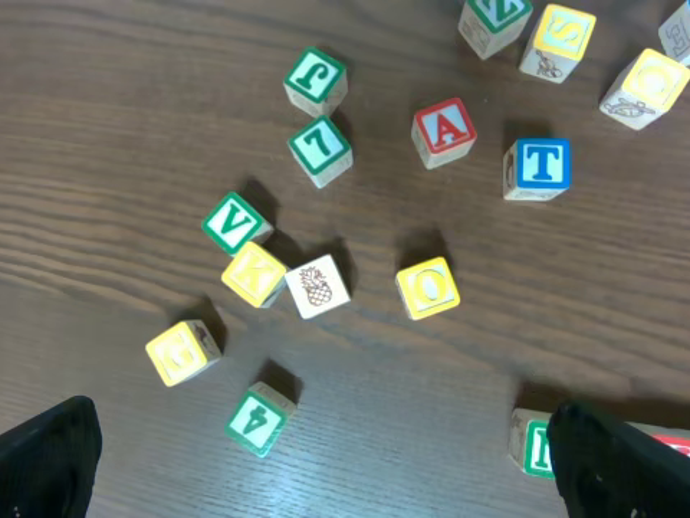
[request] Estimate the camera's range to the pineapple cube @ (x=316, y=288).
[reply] ~27.8 cm
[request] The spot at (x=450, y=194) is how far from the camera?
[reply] ~31.1 cm
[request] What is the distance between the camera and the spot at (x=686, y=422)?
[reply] ~28.8 cm
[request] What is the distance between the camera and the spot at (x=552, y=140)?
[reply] ~28.0 cm
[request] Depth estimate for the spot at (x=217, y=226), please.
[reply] ~28.6 cm
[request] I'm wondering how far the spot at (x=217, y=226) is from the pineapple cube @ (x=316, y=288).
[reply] ~7.3 cm
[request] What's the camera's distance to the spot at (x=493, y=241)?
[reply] ~30.6 cm
